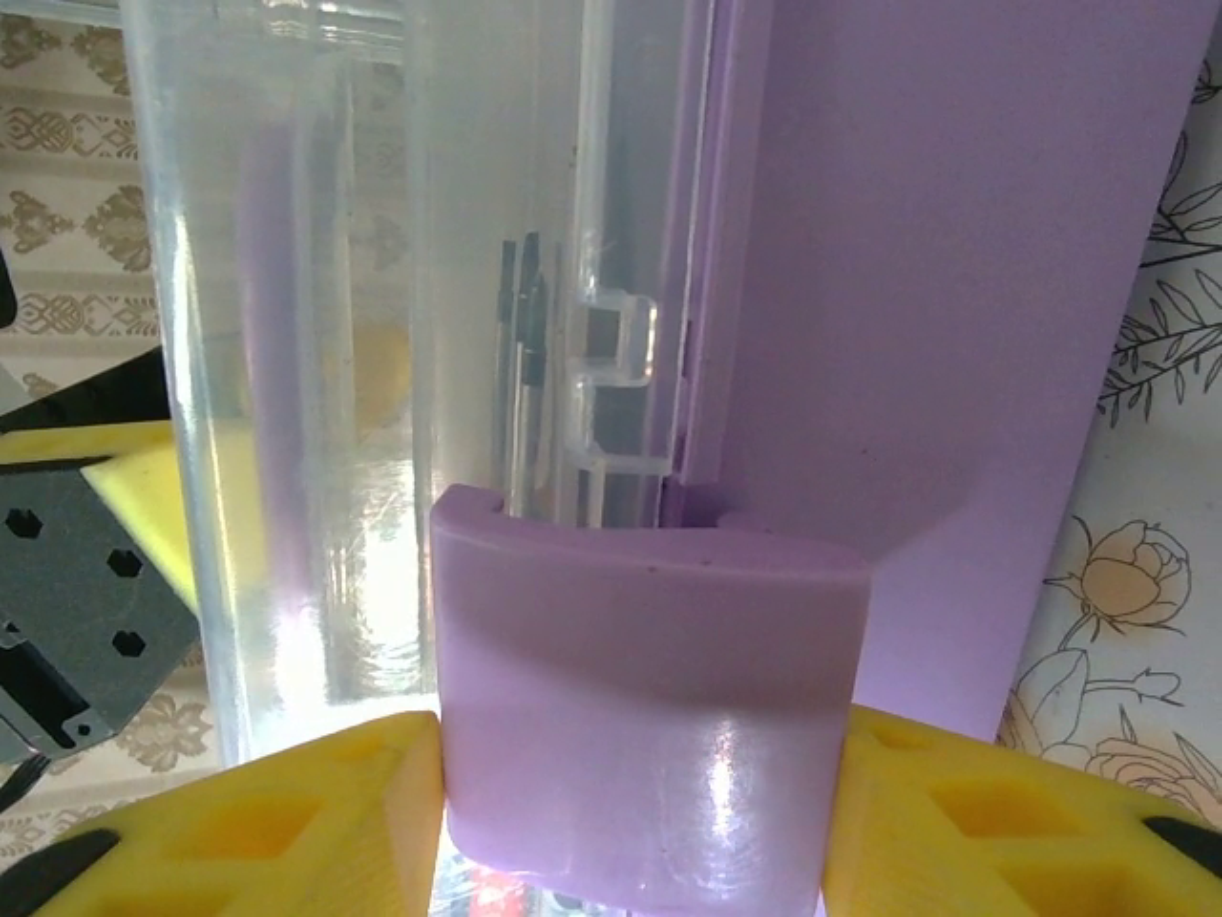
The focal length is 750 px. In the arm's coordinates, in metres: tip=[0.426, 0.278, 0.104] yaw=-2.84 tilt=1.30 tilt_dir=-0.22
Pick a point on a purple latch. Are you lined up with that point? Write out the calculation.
Purple latch: at (650, 652)
Spot straight below the gripper: (1139, 678)
Gap right in the picture ≈ 0.022 m, ignoring height (the point only appears left of the landing spot because of the viewpoint)
Gap up in the picture ≈ 0.015 m
Picture right, in the arm's axes = (cos(yaw), sin(yaw)) = (cos(-2.84), sin(-2.84)) = (-0.955, -0.297)
Picture up, in the arm's axes = (-sin(yaw), cos(yaw)) = (0.297, -0.955)
Move = gap right × picture right + gap up × picture up = 0.022 × (-0.955, -0.297) + 0.015 × (0.297, -0.955) = (-0.017, -0.021) m
Target = tip + move = (0.426, 0.278) + (-0.017, -0.021) = (0.409, 0.257) m
Length of the move = √((-0.017)² + (-0.021)²) = 0.027 m
Lined up (within 0.02 m)? 0.027 ≥ 0.02, so no
